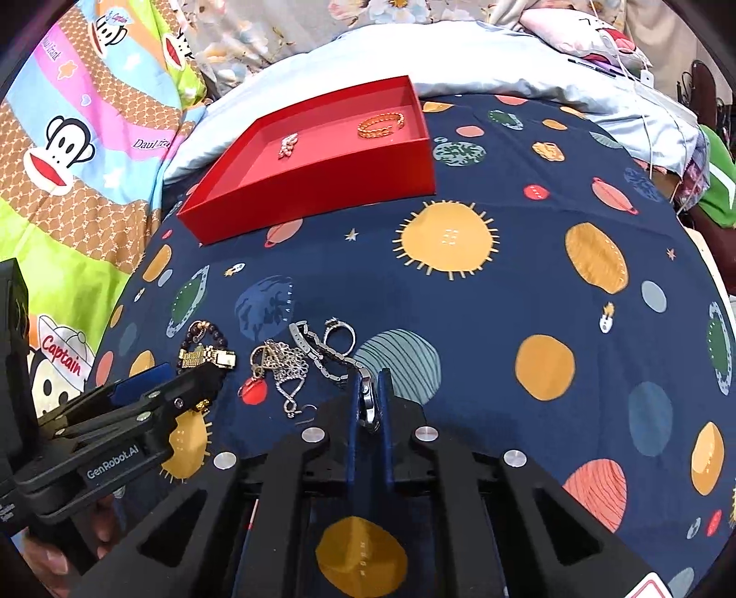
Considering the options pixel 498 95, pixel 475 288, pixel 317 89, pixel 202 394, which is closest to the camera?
pixel 202 394

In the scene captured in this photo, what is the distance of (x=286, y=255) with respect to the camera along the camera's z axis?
0.697 ft

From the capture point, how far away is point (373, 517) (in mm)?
109

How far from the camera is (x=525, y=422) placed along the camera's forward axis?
11.3cm

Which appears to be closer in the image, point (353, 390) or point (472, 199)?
point (353, 390)

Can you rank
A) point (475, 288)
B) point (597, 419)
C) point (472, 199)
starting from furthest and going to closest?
point (472, 199), point (475, 288), point (597, 419)

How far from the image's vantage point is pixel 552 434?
4.16 inches

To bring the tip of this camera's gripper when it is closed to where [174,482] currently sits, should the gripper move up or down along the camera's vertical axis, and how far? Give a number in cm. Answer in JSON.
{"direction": "down", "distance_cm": 8.5}

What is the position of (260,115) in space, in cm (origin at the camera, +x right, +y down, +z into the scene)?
(-19.2, -34.0, 38.7)

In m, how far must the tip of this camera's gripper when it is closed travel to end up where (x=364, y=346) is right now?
0.033

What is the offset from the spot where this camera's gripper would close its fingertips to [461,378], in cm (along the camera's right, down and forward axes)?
(4.4, -0.2, 0.5)

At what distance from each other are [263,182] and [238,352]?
12.9 centimetres

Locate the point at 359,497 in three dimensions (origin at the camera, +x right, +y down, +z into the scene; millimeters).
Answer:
(-5, 90, 116)

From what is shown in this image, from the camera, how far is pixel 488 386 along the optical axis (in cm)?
12.8

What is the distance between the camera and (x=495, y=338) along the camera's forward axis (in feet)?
0.455

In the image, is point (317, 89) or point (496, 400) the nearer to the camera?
point (496, 400)

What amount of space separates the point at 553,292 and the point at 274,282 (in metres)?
0.186

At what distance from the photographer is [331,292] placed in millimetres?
182

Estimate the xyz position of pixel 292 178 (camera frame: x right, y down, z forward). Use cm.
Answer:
(-5.8, -9.9, 19.3)

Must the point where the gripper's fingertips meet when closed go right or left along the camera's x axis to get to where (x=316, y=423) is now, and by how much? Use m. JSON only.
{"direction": "left", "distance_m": 0.018}

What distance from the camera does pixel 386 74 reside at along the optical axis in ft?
1.167

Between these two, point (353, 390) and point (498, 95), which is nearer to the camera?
point (353, 390)

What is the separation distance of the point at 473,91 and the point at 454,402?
0.407 meters

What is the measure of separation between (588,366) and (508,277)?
70mm

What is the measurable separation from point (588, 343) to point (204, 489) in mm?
176

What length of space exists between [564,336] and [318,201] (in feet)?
0.648

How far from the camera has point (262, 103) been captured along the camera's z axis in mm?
441
